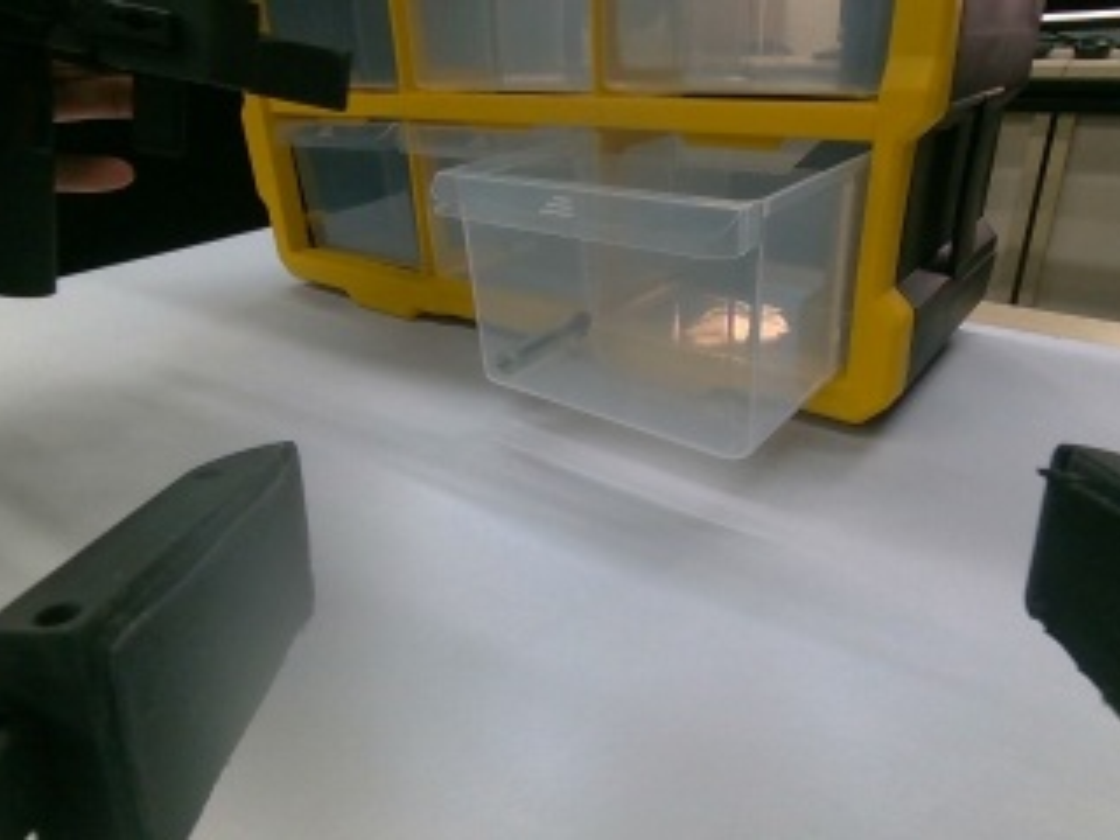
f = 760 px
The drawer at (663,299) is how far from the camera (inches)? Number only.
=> 9.1
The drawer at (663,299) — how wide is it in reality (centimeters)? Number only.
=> 12.9
